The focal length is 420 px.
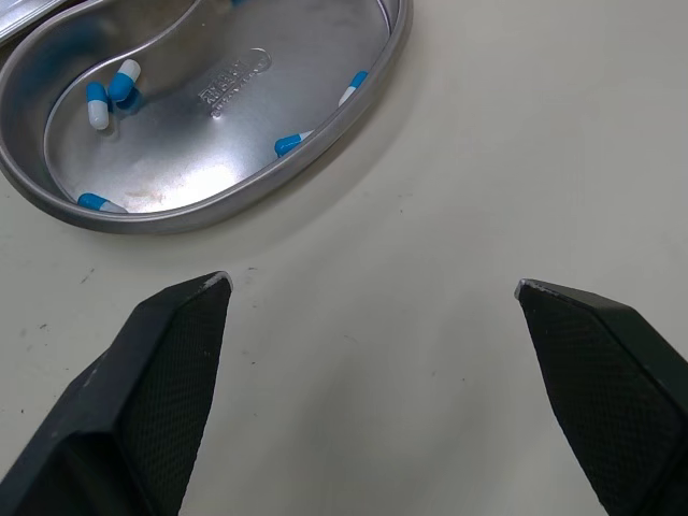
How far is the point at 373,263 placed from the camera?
15.2cm

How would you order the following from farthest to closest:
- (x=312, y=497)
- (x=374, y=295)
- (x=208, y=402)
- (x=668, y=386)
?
(x=374, y=295), (x=312, y=497), (x=208, y=402), (x=668, y=386)

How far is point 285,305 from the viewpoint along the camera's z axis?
146 millimetres

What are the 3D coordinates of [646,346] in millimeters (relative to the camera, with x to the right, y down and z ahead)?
(48, 14, 66)

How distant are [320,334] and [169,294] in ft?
0.229

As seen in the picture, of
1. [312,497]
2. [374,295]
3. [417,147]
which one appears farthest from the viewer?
[417,147]

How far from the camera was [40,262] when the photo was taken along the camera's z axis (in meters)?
0.154

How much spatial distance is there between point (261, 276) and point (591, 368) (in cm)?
10.8

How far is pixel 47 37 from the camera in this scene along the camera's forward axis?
6.41 inches

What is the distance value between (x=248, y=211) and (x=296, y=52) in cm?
8.0

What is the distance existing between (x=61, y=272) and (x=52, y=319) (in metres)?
0.018

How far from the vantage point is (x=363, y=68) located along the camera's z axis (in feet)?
0.599

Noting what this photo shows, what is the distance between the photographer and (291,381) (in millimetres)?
133

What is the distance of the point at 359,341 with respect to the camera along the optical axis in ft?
0.459

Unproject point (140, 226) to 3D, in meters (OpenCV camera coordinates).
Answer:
(-0.067, -0.011, 0.136)

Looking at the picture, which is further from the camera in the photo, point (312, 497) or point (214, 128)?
point (214, 128)

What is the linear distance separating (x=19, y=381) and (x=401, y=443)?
0.129 meters

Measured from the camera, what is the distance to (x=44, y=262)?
154 mm

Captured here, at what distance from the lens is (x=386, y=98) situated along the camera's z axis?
17.8 cm

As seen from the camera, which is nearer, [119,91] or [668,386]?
[668,386]

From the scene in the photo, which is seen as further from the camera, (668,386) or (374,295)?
(374,295)

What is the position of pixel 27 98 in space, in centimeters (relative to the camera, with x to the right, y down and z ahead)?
(-12.5, -6.3, 16.2)

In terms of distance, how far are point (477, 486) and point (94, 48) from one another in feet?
0.720
